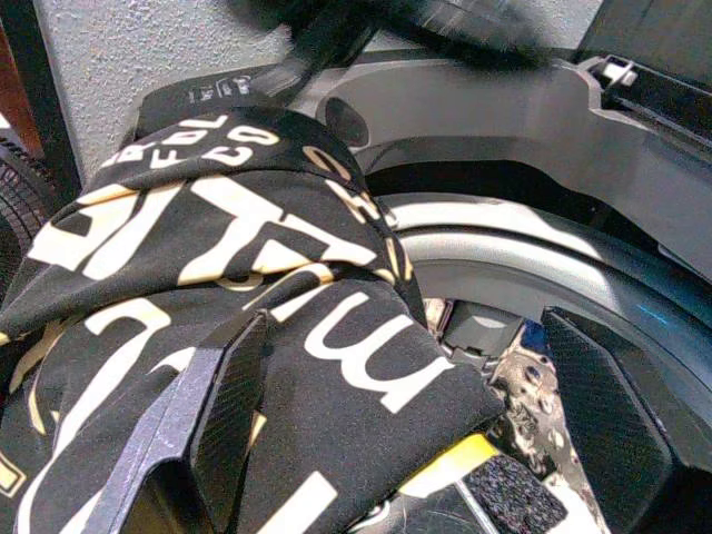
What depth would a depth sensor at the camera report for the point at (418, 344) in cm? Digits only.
11.7
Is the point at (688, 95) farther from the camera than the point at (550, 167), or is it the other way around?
point at (550, 167)
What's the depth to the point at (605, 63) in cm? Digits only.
36.4
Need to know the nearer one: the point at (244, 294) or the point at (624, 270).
point at (244, 294)
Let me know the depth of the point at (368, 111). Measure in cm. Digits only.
33.7
